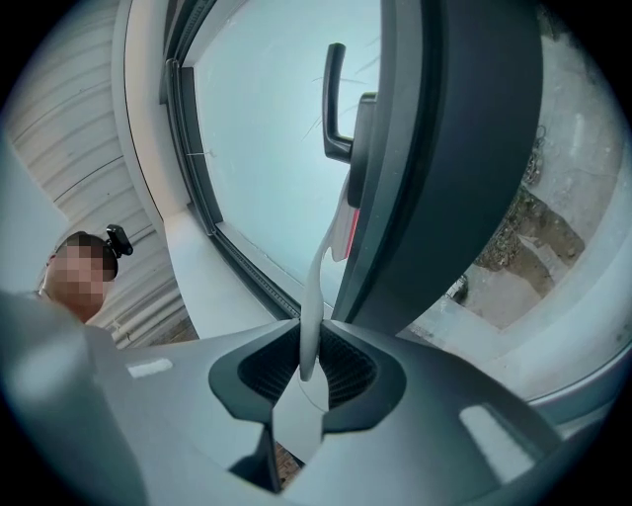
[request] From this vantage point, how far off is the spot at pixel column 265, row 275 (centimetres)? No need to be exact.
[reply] 49 centimetres
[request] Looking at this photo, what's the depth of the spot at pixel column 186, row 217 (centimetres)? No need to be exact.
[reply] 89 centimetres
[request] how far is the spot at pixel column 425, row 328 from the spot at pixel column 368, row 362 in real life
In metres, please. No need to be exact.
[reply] 0.41 metres
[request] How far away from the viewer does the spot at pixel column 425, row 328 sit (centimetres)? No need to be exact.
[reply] 33 centimetres
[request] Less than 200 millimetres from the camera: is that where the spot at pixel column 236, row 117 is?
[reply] No
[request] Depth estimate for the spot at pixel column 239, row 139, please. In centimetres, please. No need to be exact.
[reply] 30 centimetres
